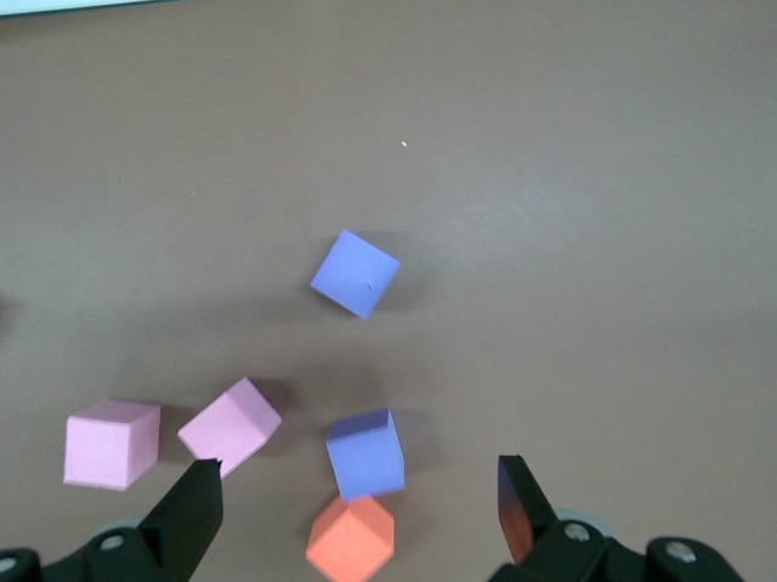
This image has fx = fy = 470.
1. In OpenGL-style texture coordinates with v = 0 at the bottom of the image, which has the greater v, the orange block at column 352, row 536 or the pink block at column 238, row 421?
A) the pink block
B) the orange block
A) the pink block
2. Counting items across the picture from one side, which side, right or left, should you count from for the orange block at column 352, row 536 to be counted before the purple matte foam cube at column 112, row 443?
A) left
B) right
B) right
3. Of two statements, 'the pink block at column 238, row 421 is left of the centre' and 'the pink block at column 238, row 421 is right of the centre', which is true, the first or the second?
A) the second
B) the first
B) the first
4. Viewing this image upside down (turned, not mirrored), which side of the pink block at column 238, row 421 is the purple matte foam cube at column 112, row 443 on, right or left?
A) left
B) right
B) right
